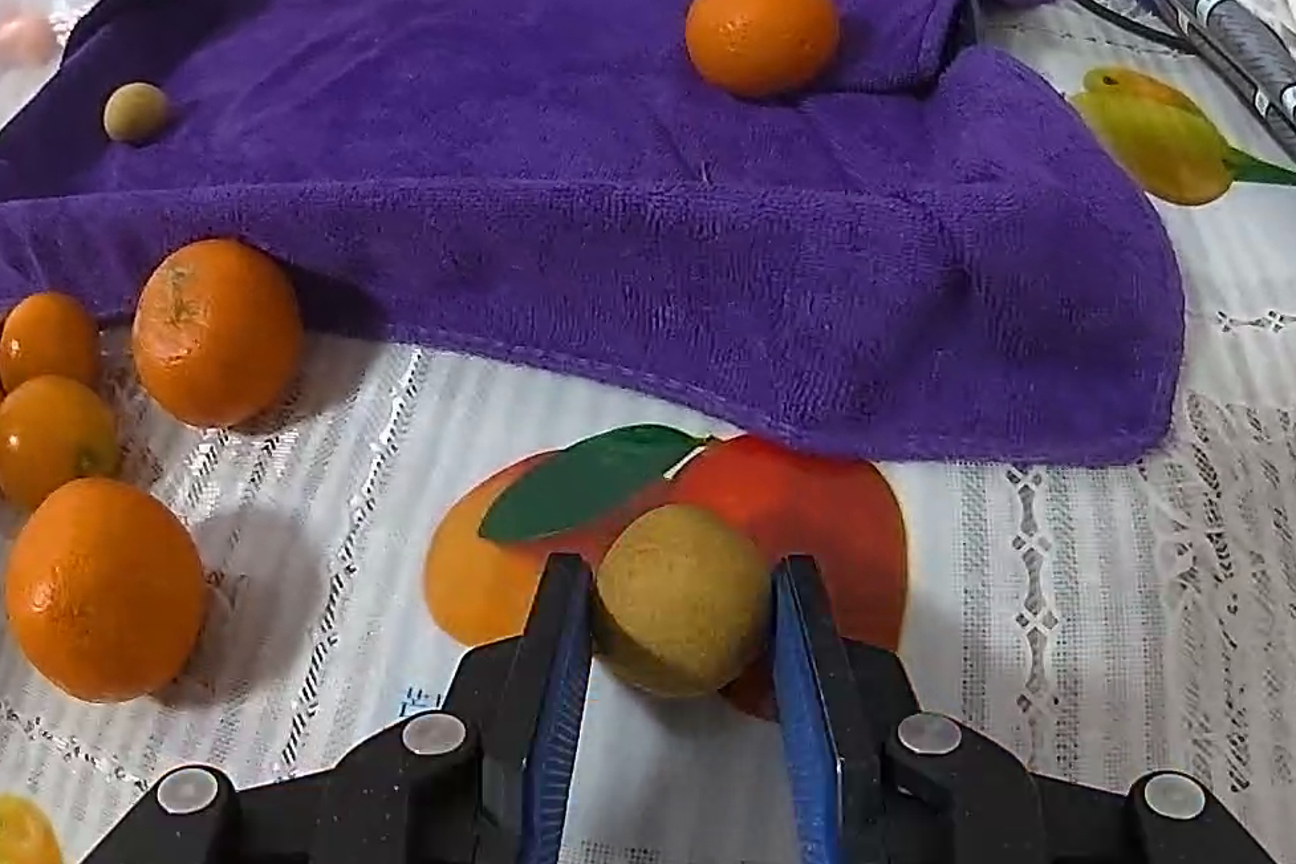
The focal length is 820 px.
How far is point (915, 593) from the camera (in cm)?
12.5
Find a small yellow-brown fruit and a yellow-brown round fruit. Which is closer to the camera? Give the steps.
Small yellow-brown fruit: at (135, 113), depth: about 23.8 cm
Yellow-brown round fruit: at (682, 617), depth: about 10.5 cm
Depths: 10.5 < 23.8
Closer to the camera: yellow-brown round fruit
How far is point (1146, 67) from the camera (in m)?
0.212
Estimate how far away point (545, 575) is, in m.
0.108
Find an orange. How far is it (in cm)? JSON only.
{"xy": [762, 29], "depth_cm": 18.6}
